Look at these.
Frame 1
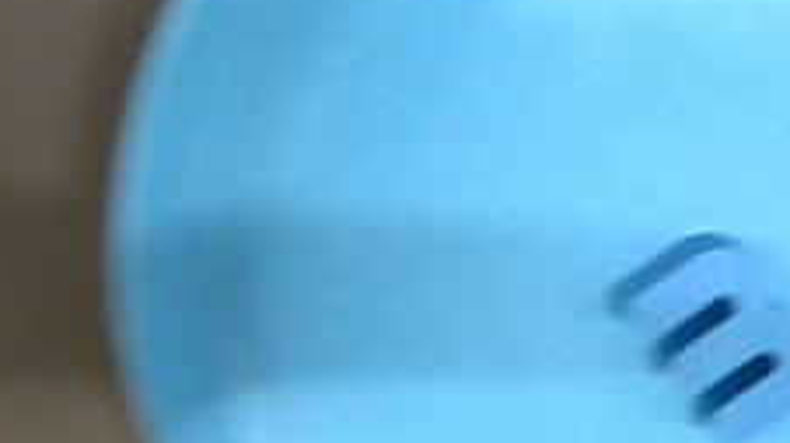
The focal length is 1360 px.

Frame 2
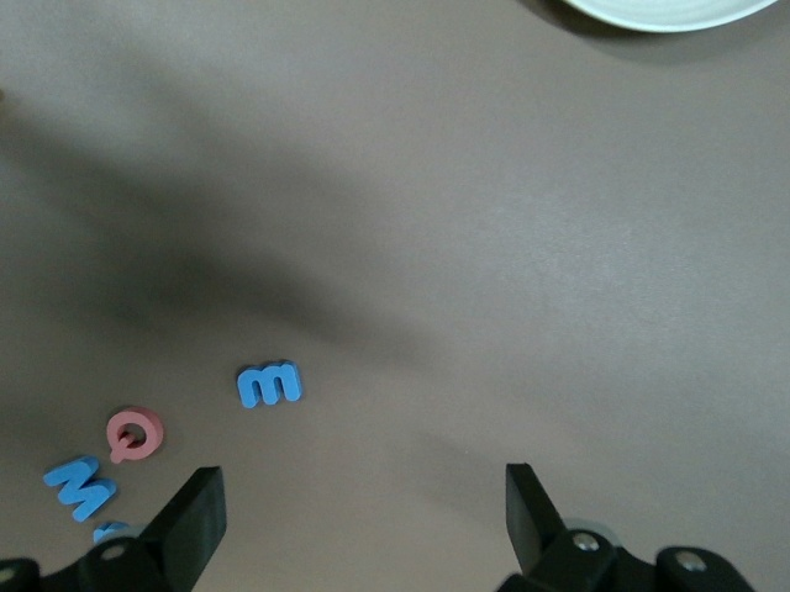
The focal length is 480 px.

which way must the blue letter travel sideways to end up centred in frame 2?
right

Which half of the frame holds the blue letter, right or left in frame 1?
right

